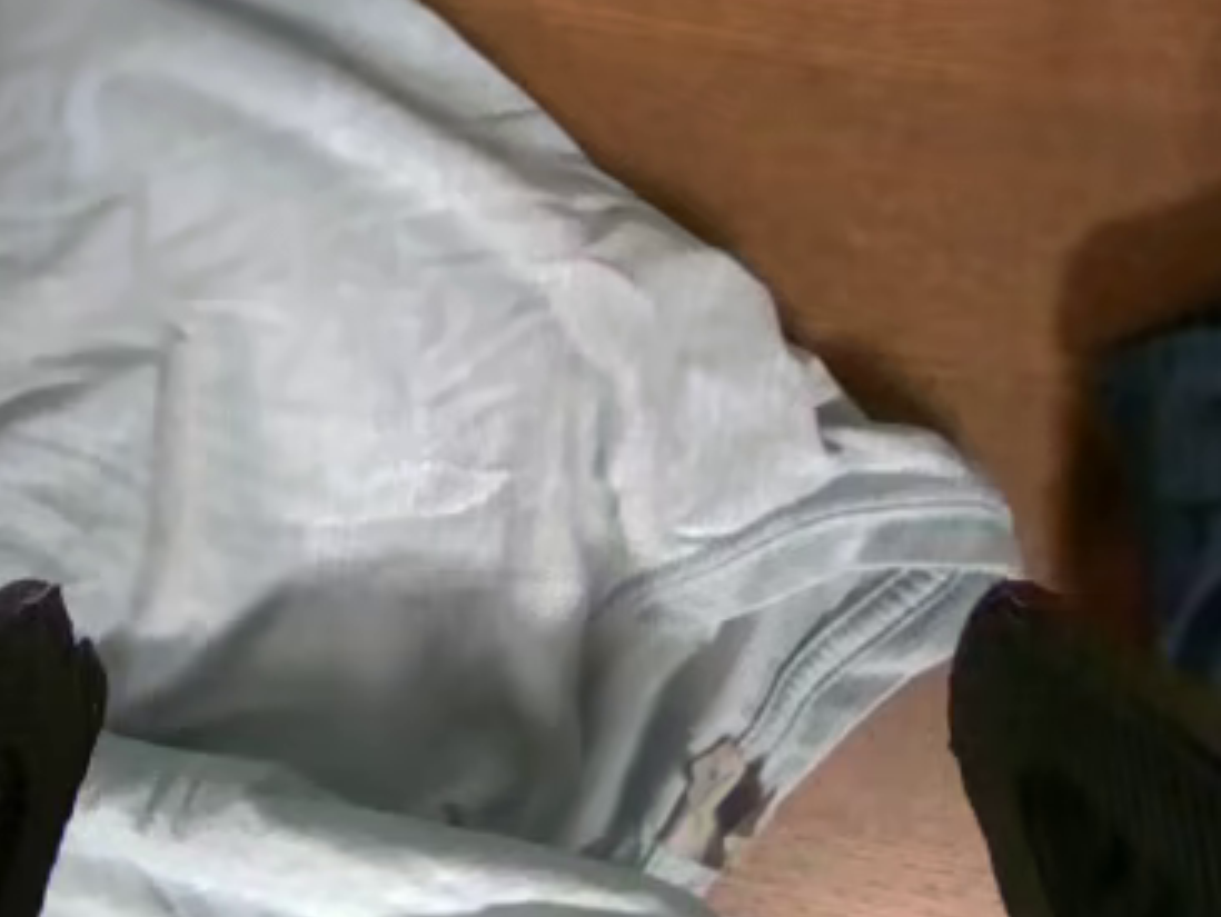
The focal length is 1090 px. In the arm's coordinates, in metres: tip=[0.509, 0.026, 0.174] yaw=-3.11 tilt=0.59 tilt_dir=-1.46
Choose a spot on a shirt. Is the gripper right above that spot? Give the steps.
Shirt: pixel (61, 271)
Where the gripper would land: (556, 620)
Error right in the image: about -0.131 m
Error up in the image: about 0.089 m
Image right, in the arm's axes = (cos(yaw), sin(yaw)) = (cos(-3.11), sin(-3.11)) = (-1.000, -0.032)
Image up, in the arm's axes = (-sin(yaw), cos(yaw)) = (0.032, -1.000)
Move = error right * image right + error up * image up = -0.131 * (-1.000, -0.032) + 0.089 * (0.032, -1.000) = (0.134, -0.085) m
New position = tip + move = (0.509, 0.026) + (0.134, -0.085) = (0.643, -0.059) m
Distance to move = sqrt(0.134^2 + (-0.085)^2) = 0.159 m
Lined up (within 0.02 m)? 0.159 >= 0.02, so no
